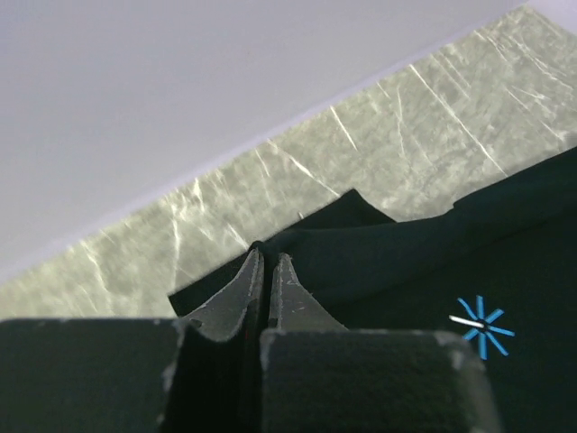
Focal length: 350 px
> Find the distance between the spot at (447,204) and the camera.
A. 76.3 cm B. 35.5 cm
B. 35.5 cm
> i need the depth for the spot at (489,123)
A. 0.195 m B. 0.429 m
B. 0.429 m
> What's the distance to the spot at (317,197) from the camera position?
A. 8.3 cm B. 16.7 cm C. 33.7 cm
C. 33.7 cm
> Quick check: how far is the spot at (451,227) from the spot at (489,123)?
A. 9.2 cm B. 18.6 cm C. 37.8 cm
B. 18.6 cm
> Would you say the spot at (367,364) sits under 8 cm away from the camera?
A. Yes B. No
A. Yes
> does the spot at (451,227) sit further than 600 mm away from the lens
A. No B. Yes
A. No
